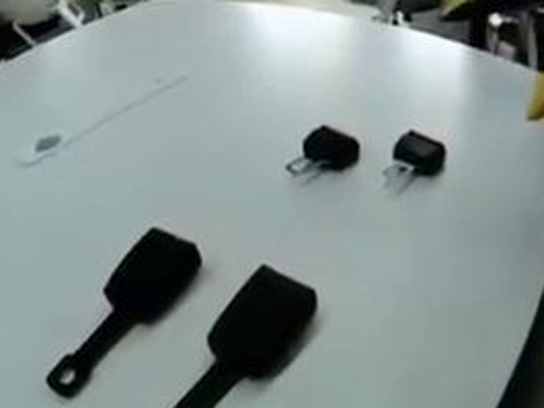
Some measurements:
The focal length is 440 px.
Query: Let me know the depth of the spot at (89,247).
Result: 38.2 centimetres.
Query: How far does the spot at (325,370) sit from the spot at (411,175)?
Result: 24.2 centimetres.
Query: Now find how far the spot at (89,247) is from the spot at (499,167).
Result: 45.5 centimetres.
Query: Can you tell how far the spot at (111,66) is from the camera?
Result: 73.3 centimetres.
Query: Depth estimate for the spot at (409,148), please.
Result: 44.9 centimetres.
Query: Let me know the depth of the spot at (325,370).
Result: 28.5 centimetres.
